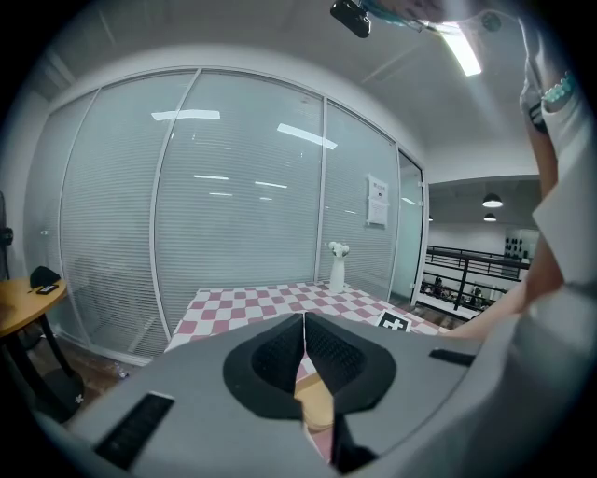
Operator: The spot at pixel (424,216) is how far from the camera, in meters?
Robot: Approx. 1.757 m.
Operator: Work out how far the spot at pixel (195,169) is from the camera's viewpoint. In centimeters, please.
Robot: Approx. 67.2 cm.
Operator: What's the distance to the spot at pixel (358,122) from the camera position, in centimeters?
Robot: Approx. 111.2 cm.
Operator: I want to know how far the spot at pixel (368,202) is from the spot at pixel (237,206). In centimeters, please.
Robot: Approx. 110.9 cm.
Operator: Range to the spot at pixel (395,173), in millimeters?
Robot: Approx. 1366 mm.
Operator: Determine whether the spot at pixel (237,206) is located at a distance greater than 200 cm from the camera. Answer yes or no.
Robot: No.
